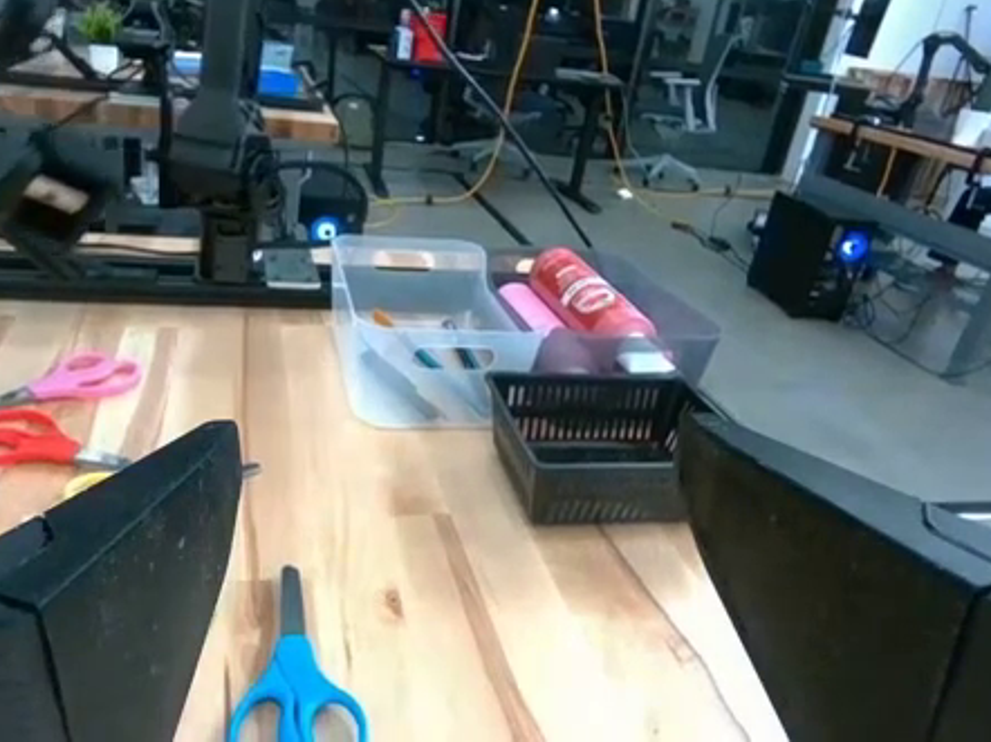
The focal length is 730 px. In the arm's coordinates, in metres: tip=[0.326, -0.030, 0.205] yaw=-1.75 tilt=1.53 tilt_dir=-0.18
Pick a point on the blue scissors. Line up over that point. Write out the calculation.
Blue scissors: pixel (292, 684)
Going straight down, the gripper lands: below the picture
Error right in the picture: about -0.044 m
Error up in the picture: about 0.136 m
Picture right, in the arm's axes = (cos(yaw), sin(yaw)) = (cos(-1.75), sin(-1.75)) = (-0.178, -0.984)
Picture up, in the arm's axes = (-sin(yaw), cos(yaw)) = (0.984, -0.178)
Move = error right * picture right + error up * picture up = -0.044 * (-0.178, -0.984) + 0.136 * (0.984, -0.178) = (0.142, 0.019) m
Goal = tip + move = (0.326, -0.030) + (0.142, 0.019) = (0.468, -0.011) m
Length of the move = sqrt(0.142^2 + 0.019^2) = 0.143 m
Lined up before moving (within 0.02 m)? 0.143 >= 0.02, so no
